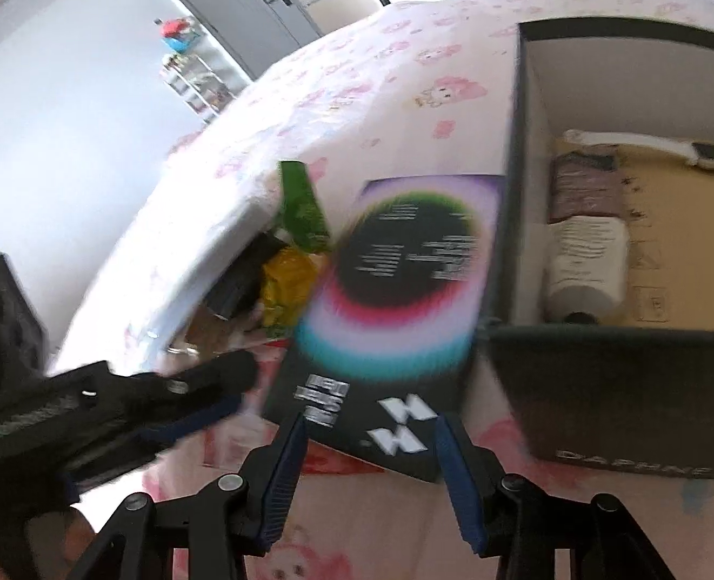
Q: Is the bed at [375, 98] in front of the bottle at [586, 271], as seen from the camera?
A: No.
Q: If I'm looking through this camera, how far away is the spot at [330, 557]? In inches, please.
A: 5.3 in.
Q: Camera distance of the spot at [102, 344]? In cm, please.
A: 43.0 cm.
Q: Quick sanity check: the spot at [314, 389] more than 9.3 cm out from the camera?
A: Yes.
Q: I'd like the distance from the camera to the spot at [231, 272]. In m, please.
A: 0.214 m.
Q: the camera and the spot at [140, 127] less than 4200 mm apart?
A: Yes.
